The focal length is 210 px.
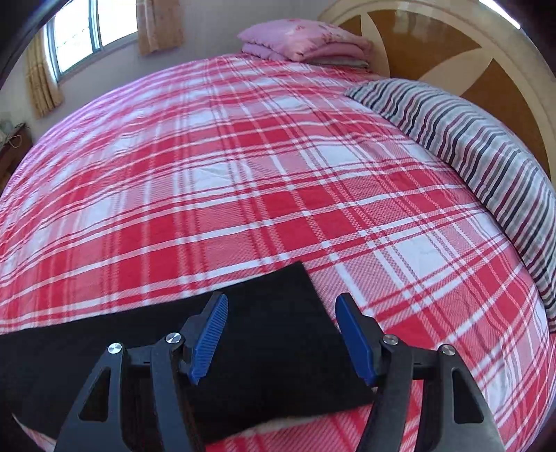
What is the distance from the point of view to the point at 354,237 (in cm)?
19.5

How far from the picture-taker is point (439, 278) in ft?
0.519

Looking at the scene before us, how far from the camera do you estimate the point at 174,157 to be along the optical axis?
0.264 m

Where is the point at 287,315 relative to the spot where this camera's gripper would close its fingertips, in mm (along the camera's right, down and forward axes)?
(5, 20, 24)

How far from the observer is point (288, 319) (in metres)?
0.152

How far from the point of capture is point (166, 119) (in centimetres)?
33.8

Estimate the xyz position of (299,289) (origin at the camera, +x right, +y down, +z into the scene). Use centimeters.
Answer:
(1.6, 3.9, 16.6)

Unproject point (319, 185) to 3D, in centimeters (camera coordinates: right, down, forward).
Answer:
(4.5, -6.2, 23.6)

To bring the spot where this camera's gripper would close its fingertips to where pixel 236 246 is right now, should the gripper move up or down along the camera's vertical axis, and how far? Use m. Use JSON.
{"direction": "up", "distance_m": 0.030}

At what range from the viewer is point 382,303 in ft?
0.505

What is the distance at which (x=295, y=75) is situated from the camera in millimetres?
465

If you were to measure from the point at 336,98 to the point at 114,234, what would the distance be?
47.6 cm

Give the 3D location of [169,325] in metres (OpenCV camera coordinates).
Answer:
(-0.088, 0.068, 0.144)

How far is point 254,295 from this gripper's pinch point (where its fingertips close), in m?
0.040

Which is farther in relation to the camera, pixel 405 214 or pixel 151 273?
pixel 405 214

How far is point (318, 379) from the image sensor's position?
12.3 cm

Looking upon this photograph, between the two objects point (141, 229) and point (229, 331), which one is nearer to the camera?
point (229, 331)

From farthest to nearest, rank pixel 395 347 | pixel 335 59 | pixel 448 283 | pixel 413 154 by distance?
pixel 335 59, pixel 413 154, pixel 448 283, pixel 395 347

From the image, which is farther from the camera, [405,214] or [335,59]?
[335,59]

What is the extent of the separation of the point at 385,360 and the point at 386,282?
0.115 metres

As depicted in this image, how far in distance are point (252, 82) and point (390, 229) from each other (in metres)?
0.491

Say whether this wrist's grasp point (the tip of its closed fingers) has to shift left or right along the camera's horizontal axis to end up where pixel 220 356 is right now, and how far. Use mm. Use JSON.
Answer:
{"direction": "left", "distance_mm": 44}

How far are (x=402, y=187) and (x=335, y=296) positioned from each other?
17.5cm

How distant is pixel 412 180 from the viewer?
0.246 m

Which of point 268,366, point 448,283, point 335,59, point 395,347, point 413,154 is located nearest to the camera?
point 395,347

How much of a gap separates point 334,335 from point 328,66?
81.4cm

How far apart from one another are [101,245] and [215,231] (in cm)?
14.6
